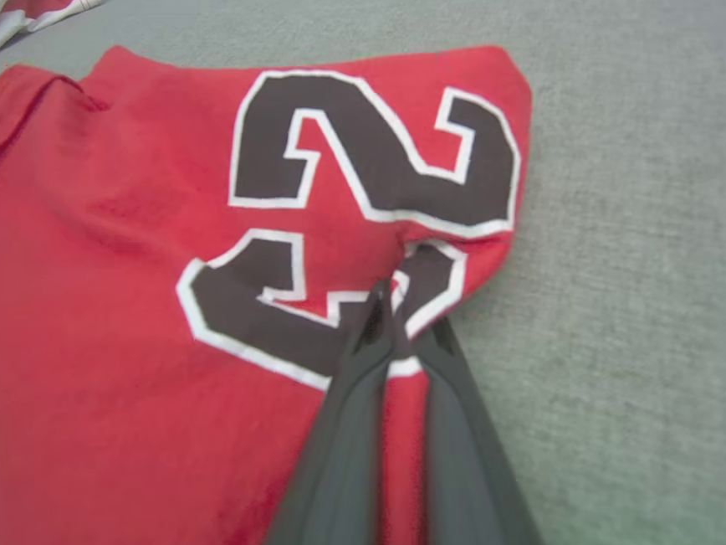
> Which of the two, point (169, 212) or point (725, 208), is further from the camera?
point (169, 212)
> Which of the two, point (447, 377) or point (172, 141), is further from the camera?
point (172, 141)
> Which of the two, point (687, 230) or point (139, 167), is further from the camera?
point (139, 167)
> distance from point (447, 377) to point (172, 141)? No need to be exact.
0.11 meters
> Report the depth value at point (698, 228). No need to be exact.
0.09 meters
